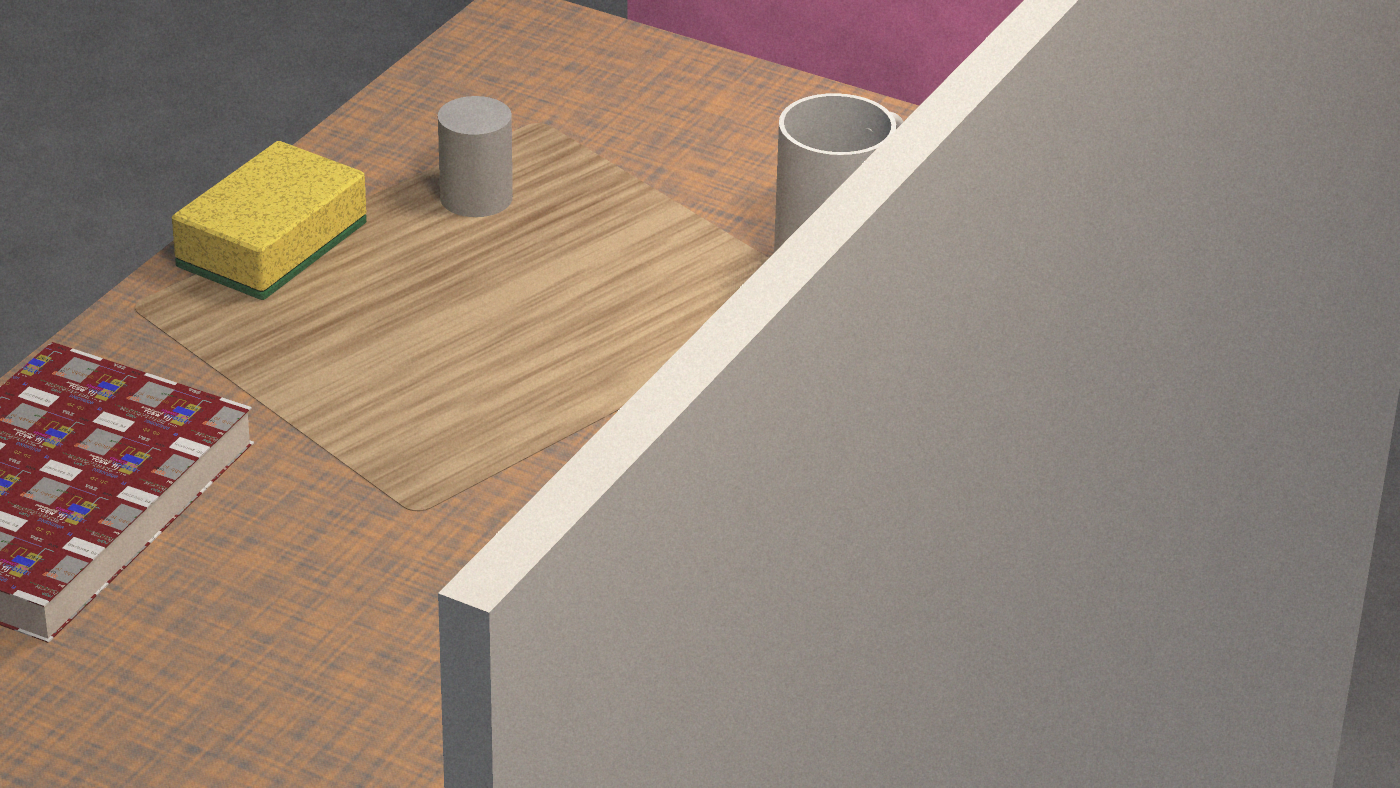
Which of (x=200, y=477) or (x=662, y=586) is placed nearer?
(x=662, y=586)

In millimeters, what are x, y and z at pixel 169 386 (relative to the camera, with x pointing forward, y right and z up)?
(2035, -311, 4)

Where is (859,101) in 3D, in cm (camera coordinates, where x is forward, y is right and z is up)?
(214.1, 9.8, 18.0)

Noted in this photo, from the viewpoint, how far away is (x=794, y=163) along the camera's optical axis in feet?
6.906

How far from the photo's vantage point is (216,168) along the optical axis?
137.21 inches

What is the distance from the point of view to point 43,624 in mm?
1882

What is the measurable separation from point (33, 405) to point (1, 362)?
1.218 meters

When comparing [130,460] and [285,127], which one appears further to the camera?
[285,127]

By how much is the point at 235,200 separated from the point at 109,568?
332mm

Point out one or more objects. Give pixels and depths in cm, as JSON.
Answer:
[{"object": "cylinder", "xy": [475, 156], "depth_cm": 220.8}]

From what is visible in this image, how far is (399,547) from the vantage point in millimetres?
1959

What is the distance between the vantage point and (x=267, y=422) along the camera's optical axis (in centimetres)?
205.2

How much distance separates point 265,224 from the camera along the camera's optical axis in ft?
7.063

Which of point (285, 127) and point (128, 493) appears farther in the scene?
point (285, 127)

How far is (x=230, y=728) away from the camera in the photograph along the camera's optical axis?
183.2cm

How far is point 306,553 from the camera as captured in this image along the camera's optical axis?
195.3cm

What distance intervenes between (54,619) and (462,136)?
0.469 metres
